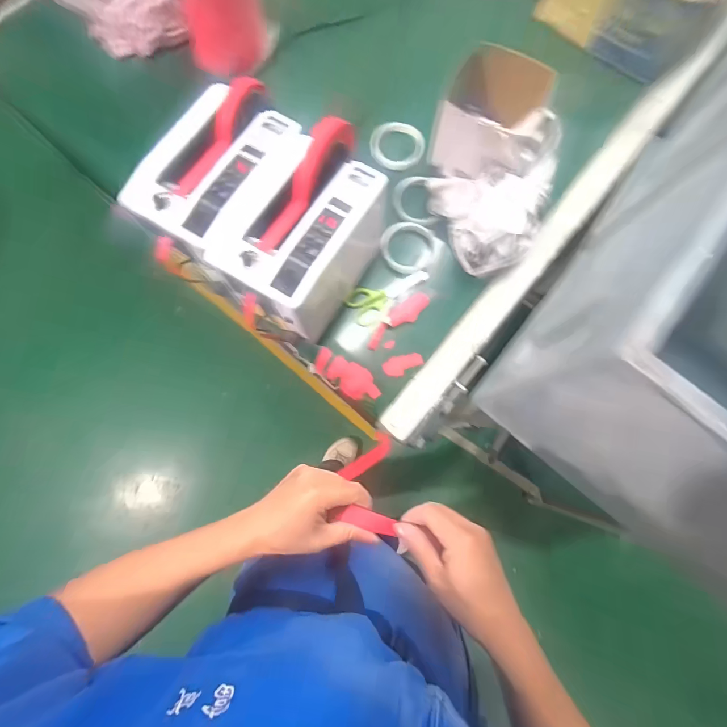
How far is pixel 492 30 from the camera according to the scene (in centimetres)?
73.3

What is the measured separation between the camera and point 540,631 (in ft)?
3.921

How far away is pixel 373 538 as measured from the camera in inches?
12.62

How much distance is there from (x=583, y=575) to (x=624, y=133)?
117.7cm

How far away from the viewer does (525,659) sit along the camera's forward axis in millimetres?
254

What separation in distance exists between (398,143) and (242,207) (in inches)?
12.94

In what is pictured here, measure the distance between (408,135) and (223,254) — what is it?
40.5 centimetres

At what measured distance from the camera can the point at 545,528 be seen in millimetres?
1251

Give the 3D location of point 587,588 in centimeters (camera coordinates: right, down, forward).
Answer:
(67.7, 67.8, 107.9)

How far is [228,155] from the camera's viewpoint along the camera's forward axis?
1.491 feet

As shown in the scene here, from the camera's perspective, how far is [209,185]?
447 mm

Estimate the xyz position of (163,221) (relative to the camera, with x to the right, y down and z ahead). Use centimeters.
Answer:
(-24.0, -17.2, 43.5)

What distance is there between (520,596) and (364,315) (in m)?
1.253

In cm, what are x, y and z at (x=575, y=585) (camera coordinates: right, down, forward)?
(66.2, 69.1, 111.4)

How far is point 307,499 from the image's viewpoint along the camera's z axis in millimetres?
307

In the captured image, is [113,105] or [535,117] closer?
[535,117]

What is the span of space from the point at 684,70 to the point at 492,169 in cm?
47.0

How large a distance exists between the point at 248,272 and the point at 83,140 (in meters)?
0.938

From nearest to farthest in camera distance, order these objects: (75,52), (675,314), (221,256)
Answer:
(675,314), (221,256), (75,52)

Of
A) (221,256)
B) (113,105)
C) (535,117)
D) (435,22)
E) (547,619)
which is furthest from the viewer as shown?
(547,619)

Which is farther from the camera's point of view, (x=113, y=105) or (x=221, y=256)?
(x=113, y=105)

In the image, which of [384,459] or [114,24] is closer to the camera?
[114,24]

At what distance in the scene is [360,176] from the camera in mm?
450
